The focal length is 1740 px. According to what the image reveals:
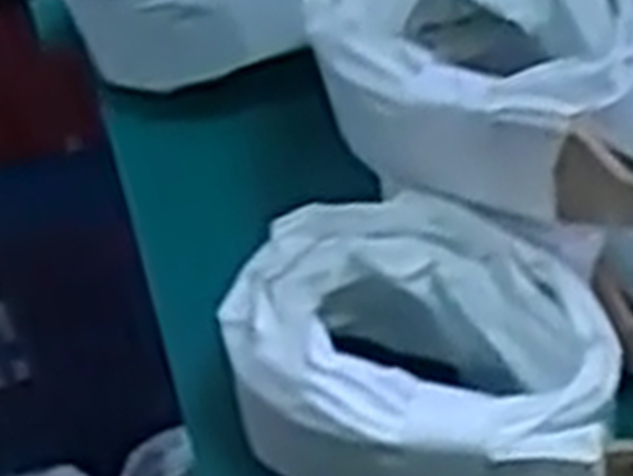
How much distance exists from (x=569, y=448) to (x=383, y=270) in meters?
0.082

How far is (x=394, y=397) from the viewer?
1.459 ft

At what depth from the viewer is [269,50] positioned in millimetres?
564

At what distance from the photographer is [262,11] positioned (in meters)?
0.550

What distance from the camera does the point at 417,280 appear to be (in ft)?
1.574

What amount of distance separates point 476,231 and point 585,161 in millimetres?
46

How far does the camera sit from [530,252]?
0.474 metres

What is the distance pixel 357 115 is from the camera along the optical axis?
48.0cm

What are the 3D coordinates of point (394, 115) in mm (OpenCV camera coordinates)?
(21, -33, 473)

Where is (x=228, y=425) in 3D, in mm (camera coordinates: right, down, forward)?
(-25, 53, 497)

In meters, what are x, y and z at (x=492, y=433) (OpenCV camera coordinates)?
(0.044, 0.049, 0.440)

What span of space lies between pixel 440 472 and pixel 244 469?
7.6cm

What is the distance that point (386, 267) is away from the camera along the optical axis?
0.486 meters

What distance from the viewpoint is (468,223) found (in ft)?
1.582

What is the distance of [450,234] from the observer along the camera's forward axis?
48.4cm

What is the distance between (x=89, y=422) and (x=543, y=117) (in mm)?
882

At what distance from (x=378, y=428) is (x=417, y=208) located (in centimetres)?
7.2

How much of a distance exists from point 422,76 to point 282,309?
0.238 feet
